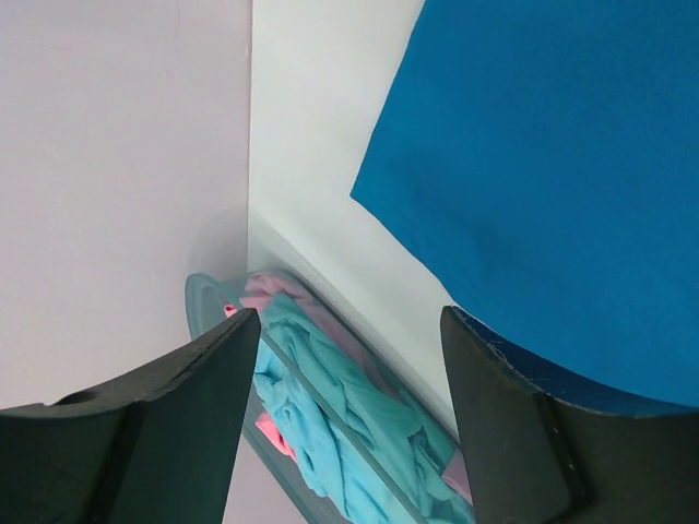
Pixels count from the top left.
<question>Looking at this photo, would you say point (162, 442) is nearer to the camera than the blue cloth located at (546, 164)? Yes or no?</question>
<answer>Yes.</answer>
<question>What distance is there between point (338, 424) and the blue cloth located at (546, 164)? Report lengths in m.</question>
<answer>Around 0.198 meters.</answer>
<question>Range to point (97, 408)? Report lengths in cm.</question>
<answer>Around 6.4 centimeters.</answer>
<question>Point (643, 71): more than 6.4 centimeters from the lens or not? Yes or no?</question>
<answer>Yes.</answer>
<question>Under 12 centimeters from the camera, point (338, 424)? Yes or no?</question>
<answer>No.</answer>
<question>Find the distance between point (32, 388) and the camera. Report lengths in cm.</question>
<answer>Around 35.9 centimeters.</answer>
